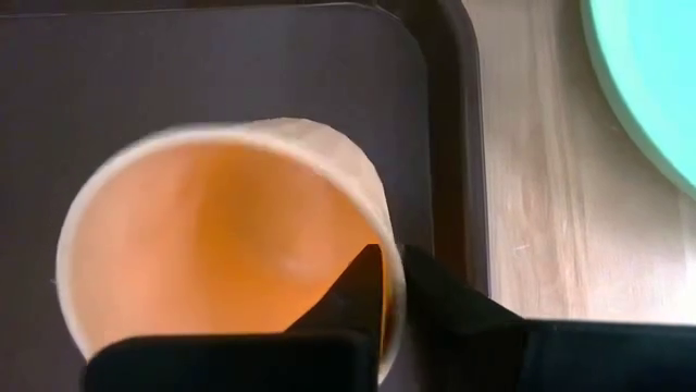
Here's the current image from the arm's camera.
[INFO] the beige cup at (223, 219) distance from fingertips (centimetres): 7.8
